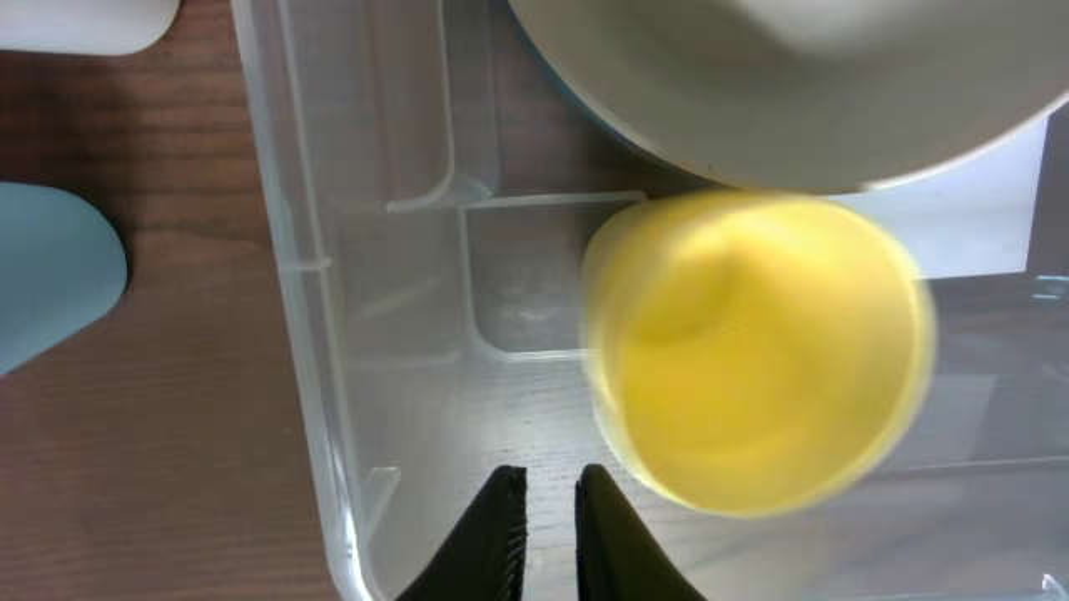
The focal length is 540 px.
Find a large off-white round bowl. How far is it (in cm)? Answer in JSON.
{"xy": [792, 94], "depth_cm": 17.0}
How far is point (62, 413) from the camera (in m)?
0.24
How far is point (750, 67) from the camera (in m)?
0.18
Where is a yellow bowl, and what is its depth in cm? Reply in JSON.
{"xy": [789, 368], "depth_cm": 16.4}
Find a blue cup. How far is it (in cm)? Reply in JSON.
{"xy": [60, 249], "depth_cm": 18.8}
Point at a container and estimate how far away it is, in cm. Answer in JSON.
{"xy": [446, 182], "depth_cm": 22.1}
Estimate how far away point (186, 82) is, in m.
0.21
